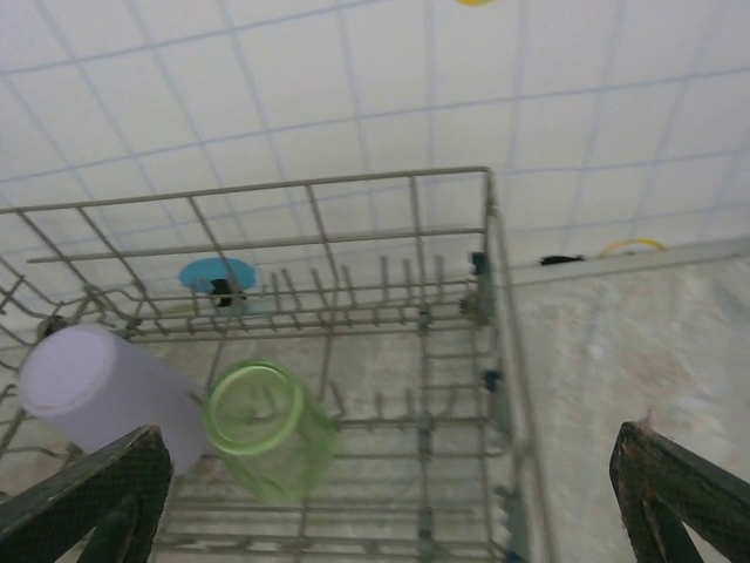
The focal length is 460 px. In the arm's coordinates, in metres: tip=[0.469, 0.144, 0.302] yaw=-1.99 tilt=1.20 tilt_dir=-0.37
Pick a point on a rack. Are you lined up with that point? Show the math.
Rack: pixel (430, 298)
Where the gripper would land if lowered vertically: below the image
Error right in the image: about 0.006 m
Error up in the image: about 0.275 m
Image right, in the arm's axes = (cos(yaw), sin(yaw)) = (cos(-1.99), sin(-1.99)) = (-0.407, -0.913)
Image up, in the arm's axes = (-sin(yaw), cos(yaw)) = (0.913, -0.407)
Move = error right * image right + error up * image up = 0.006 * (-0.407, -0.913) + 0.275 * (0.913, -0.407) = (0.249, -0.117) m
New position = tip + move = (0.469, 0.144) + (0.249, -0.117) = (0.718, 0.027) m
Distance to move = sqrt(0.249^2 + (-0.117)^2) = 0.275 m
Lined up (within 0.02 m)? 0.275 >= 0.02, so no
